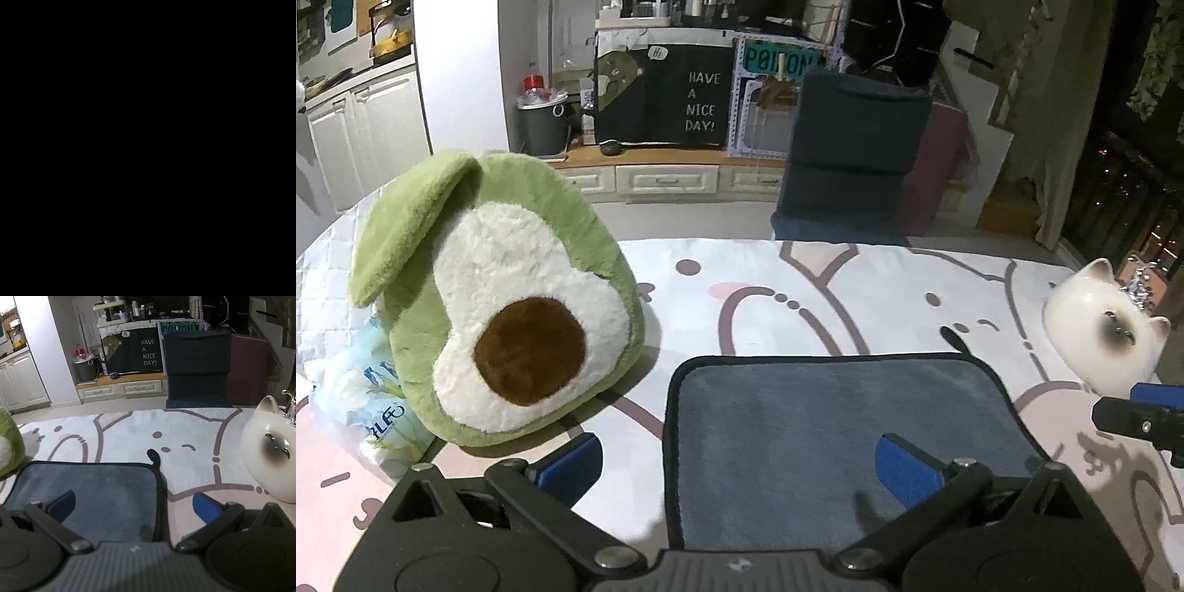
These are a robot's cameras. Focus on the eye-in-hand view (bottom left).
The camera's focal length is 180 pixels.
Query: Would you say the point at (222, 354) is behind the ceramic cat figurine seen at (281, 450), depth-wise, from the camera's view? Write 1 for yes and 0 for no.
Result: 1
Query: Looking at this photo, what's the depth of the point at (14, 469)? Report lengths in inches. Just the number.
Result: 13.6
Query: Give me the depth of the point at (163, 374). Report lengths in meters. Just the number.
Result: 1.858
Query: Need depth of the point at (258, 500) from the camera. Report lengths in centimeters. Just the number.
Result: 23.9
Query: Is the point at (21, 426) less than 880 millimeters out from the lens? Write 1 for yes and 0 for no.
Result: 1
